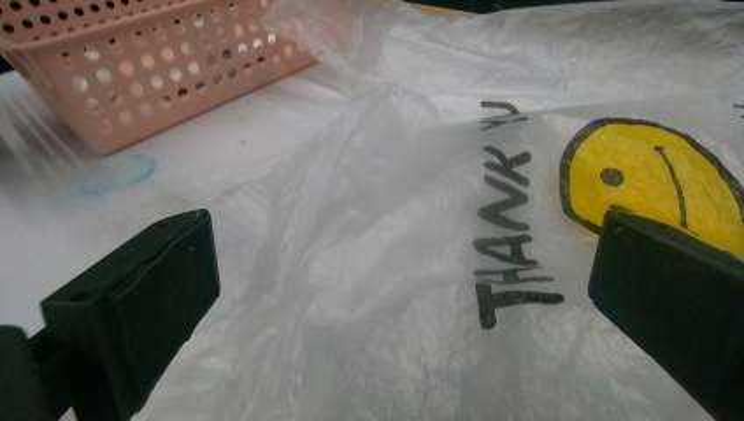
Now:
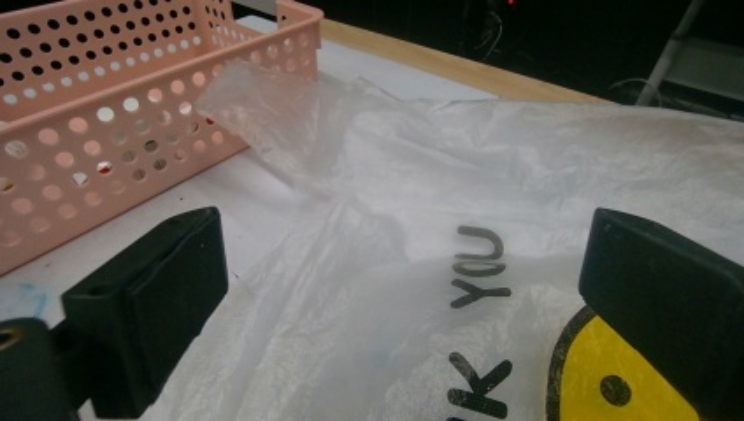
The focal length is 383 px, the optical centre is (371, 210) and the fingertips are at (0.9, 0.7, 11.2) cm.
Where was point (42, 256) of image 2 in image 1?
[144, 141]
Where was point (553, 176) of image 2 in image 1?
[558, 65]
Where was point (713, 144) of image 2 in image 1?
[689, 21]
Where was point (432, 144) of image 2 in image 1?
[456, 47]
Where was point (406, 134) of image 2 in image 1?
[434, 40]
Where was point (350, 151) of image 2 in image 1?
[388, 54]
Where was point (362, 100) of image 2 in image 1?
[396, 15]
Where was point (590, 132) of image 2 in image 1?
[587, 25]
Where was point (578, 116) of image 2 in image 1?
[576, 13]
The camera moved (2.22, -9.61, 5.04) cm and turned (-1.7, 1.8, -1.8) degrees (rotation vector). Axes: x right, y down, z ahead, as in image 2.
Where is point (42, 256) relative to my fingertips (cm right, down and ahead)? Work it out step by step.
Same point in image 1: (144, 141)
Lens distortion: small
Without the rotation = (144, 141) rotated by (1.7, -1.8, 1.8) degrees = (128, 120)
Shift in y = 120 - 256 = -136 px
Pixels from centre = 120 - 210 = -90 px
Depth = (focal length × move down - pixels from centre × move ahead) / shift = (383 × (-9.61) - (-90) × 5.04) / (-136) = (-3680.63 - (-453.6)) / (-136) = -3227.03 / (-136) = 23.7 cm
Right of the camera ≈ -20.5 cm
Down from the camera ≈ 2.9 cm
From the fingertips = (right, down, depth) - fingertips = (-20.5, 2.9, 23.7) - (0.9, 0.7, 11.2) = (-21.4, 2.2, 12.5) cm
Between the fingers? no
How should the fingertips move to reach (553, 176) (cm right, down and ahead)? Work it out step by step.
Same point in image 1: (558, 65)
Lens distortion: small
Without the rotation = (558, 65) rotated by (1.7, -1.8, 1.8) degrees = (550, 60)
Shift in y = 60 - 176 = -116 px
Pixels from centre = 60 - 210 = -150 px
Depth = (focal length × move down - pixels from centre × move ahead) / shift = (383 × (-9.61) - (-150) × 5.04) / (-116) = (-3680.63 - (-756)) / (-116) = -2924.63 / (-116) = 25.2 cm
Right of the camera = (x - centre x) × depth / focal length = (553 - 371) × 25.2 / 383 = 12.0 cm
Down from the camera = (y - centre y) × depth / focal length = (176 - 210) × 25.2 / 383 = -2.2 cm
From the fingertips = (right, down, depth) - fingertips = (12.0, -2.2, 25.2) - (0.9, 0.7, 11.2) = (11.1, -2.9, 14.0) cm
Between the fingers? no
